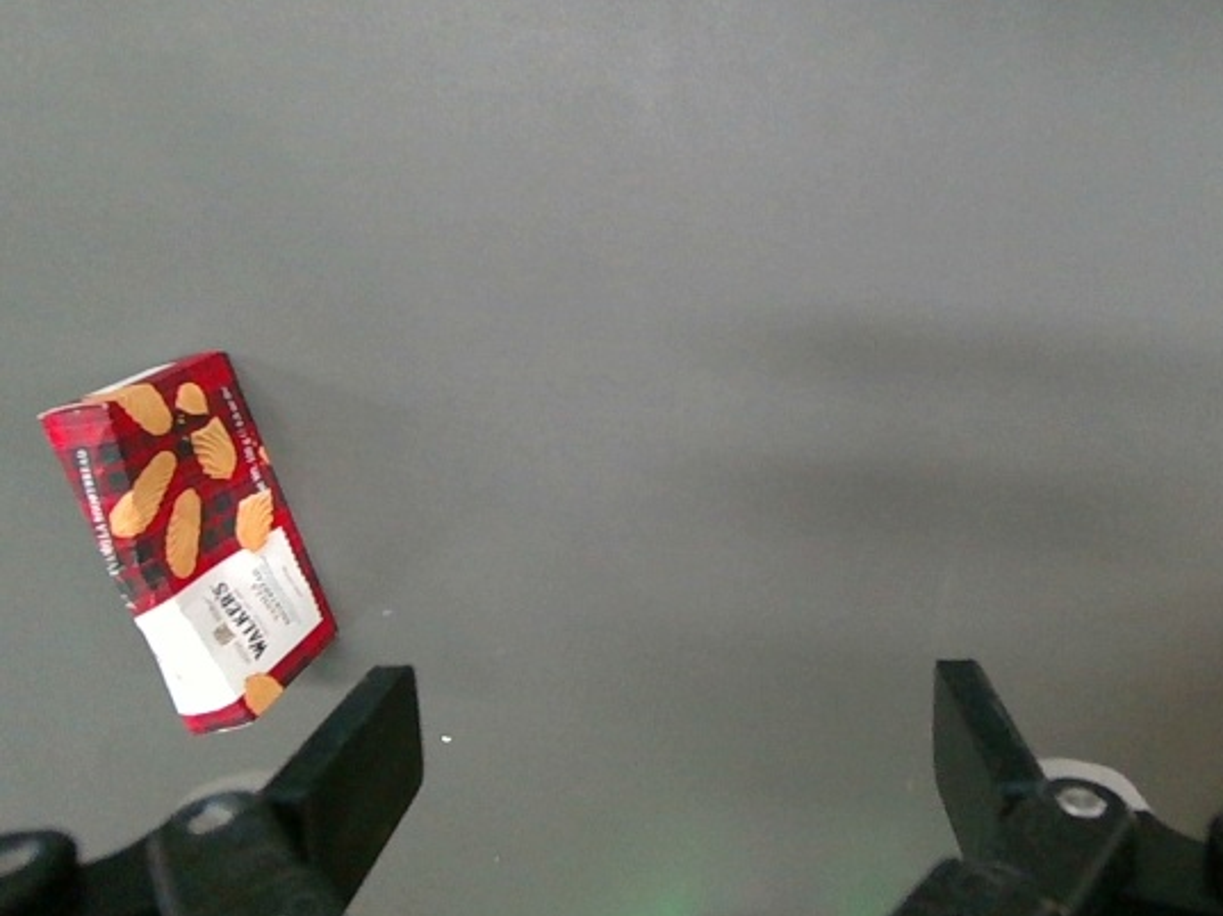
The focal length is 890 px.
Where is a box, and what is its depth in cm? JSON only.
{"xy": [190, 538], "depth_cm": 52.6}
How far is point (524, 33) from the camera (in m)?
0.502
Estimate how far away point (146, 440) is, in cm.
50.0
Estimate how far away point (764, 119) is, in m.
0.509
